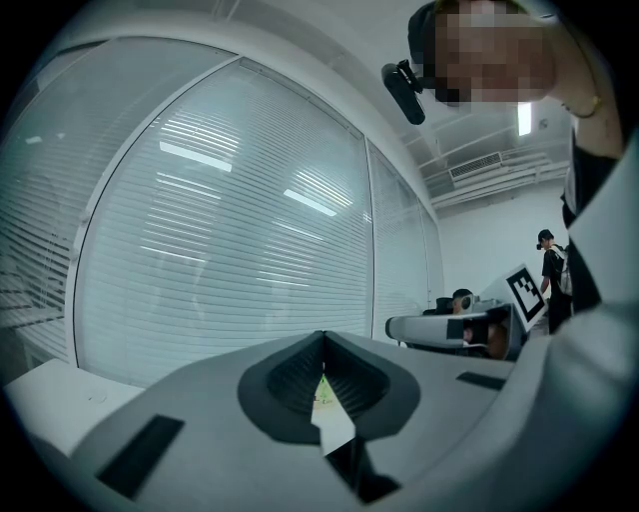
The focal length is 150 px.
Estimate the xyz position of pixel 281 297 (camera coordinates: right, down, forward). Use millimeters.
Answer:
(-122, 128, 467)

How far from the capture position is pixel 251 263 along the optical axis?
1.391ft

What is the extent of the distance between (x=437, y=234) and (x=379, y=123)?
6.384 feet

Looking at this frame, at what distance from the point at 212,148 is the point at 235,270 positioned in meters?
0.41

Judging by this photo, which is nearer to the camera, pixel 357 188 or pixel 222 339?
pixel 222 339

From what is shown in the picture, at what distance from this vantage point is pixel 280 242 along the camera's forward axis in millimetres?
492

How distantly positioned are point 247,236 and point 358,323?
0.61 meters

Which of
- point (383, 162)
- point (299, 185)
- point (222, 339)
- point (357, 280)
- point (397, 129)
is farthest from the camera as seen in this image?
point (397, 129)

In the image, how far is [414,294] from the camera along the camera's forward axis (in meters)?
1.12

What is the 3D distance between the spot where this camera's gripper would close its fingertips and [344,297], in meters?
0.56

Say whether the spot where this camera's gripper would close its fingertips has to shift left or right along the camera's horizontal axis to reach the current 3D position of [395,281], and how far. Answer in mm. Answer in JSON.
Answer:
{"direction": "right", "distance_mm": 498}

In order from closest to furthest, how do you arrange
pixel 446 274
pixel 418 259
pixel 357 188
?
pixel 357 188 < pixel 418 259 < pixel 446 274

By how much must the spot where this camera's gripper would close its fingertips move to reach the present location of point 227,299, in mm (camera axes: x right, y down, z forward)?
(-259, 61, 258)

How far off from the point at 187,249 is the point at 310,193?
48.4 cm

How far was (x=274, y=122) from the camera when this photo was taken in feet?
1.76

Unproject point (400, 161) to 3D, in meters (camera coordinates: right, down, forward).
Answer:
(0.969, -1.142, 1.486)

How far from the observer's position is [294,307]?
49.0 cm

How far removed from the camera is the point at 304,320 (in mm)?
505

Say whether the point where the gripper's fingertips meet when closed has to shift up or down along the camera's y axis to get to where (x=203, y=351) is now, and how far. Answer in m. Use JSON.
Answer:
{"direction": "down", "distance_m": 0.193}

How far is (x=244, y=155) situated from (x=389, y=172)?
1.26 meters

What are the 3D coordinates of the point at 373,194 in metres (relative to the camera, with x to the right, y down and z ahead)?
(0.356, -0.411, 0.906)

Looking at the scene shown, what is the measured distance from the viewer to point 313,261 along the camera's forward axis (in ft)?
1.85

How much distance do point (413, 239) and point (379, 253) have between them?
71.0 cm

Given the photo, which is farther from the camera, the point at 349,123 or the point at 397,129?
the point at 397,129

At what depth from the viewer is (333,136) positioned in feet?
2.62

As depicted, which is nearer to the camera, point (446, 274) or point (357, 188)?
point (357, 188)

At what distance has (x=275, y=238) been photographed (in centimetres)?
48.2
